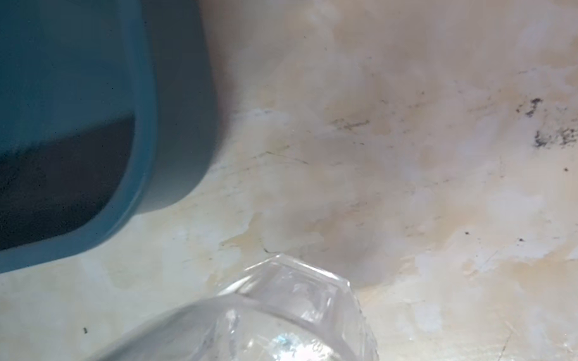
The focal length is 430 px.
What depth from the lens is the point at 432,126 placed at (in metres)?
0.19

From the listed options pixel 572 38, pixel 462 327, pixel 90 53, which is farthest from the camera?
pixel 90 53

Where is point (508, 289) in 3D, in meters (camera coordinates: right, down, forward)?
(0.101, 0.047, 0.178)

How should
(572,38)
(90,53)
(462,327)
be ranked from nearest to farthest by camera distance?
(572,38) < (462,327) < (90,53)

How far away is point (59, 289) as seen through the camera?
0.28 meters

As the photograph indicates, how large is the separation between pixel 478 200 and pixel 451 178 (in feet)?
0.05

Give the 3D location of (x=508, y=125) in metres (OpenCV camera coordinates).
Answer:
(0.096, -0.023, 0.176)

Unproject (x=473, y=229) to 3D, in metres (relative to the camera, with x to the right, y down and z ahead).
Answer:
(0.085, 0.021, 0.183)

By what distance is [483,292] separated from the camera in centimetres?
18.2

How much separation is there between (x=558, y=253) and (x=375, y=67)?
11.5 cm

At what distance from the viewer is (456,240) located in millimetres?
187

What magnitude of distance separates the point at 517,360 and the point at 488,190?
78mm

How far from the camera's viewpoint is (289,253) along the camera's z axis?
0.722 ft

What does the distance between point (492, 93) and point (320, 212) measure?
3.76 inches

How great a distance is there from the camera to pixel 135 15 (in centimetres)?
15.6

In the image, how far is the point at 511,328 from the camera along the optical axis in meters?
0.18

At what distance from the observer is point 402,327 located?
0.651ft

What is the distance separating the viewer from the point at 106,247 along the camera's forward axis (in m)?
0.26

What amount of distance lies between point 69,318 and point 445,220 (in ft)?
0.73

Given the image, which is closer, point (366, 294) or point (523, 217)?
point (523, 217)

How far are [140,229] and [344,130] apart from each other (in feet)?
0.40

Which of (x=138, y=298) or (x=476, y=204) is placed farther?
(x=138, y=298)
